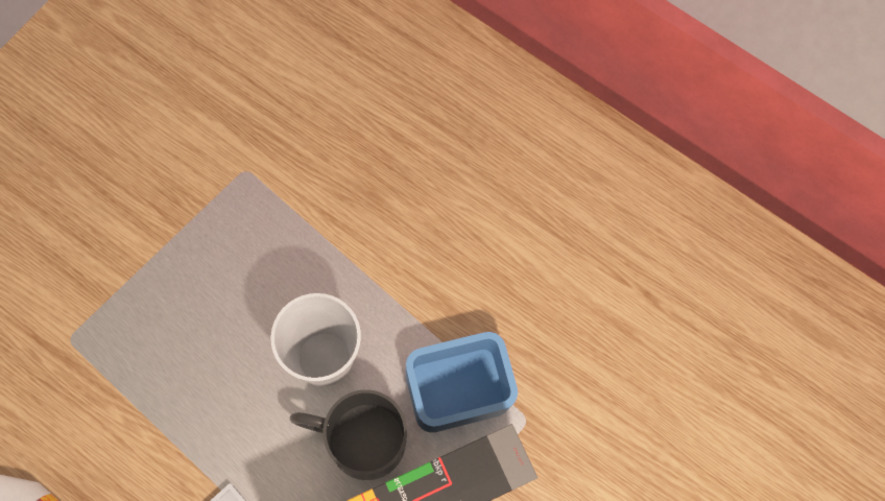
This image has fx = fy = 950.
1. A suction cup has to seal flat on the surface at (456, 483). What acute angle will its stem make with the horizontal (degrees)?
90
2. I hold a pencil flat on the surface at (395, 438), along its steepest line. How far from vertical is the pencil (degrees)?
90
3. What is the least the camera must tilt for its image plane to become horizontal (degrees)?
17
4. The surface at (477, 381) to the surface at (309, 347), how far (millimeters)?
174
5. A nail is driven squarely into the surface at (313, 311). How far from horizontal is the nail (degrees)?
6
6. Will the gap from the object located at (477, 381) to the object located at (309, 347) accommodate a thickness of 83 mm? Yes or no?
no
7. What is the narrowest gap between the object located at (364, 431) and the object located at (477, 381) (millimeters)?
14
